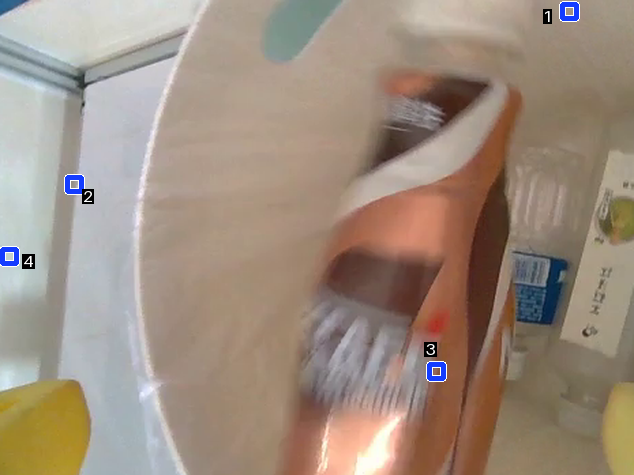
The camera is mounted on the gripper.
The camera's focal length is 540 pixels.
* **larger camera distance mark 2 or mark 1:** Mark 2.
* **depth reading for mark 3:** 14cm.
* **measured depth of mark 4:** 74cm.
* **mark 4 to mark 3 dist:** 75cm.
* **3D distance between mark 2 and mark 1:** 69cm.
